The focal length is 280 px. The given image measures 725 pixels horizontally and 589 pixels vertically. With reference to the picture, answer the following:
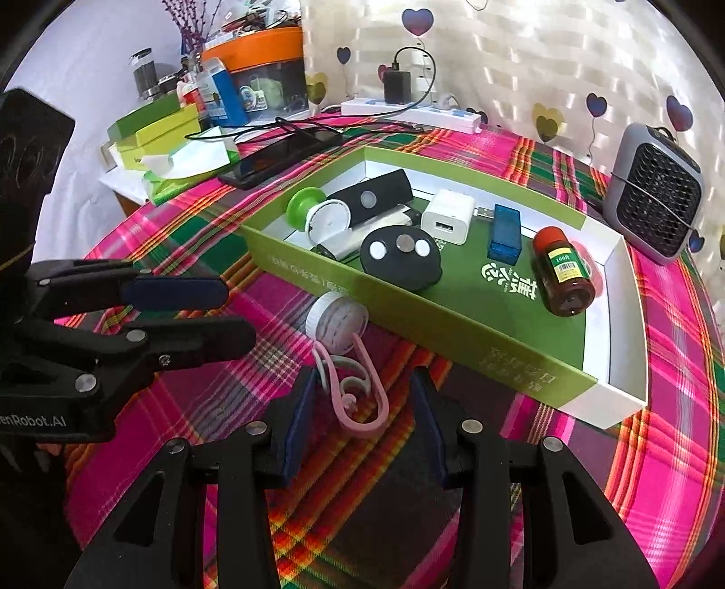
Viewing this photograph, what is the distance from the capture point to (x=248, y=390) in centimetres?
12.6

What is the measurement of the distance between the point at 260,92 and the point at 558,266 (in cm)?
61.5

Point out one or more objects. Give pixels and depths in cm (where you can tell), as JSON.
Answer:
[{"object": "brown bottle", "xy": [561, 272], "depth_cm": 12.6}, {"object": "black oval remote", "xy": [398, 255], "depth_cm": 15.1}, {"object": "pink strap", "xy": [357, 398]}, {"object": "white charger", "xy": [446, 221], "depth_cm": 17.3}, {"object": "blue USB stick", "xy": [505, 233], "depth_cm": 16.6}, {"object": "white round cap", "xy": [336, 327], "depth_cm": 12.3}]

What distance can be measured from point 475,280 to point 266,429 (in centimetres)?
14.1

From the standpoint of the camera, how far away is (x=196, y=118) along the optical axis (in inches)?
16.42

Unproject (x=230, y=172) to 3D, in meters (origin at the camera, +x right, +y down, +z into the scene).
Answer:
(-0.154, -0.154, 0.277)

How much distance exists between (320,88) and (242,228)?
0.489 meters

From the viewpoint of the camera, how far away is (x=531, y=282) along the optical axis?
15.7cm

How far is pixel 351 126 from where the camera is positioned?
15.23 inches

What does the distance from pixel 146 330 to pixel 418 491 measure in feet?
0.393

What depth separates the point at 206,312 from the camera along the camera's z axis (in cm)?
15.7

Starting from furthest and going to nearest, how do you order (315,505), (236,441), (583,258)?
1. (583,258)
2. (315,505)
3. (236,441)

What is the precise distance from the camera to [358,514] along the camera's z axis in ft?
0.292

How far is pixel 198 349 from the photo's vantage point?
0.083 m

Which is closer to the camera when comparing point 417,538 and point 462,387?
point 417,538

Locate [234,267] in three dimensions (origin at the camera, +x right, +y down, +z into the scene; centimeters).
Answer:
(-9.0, -2.5, 18.2)

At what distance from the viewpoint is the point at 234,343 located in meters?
0.099
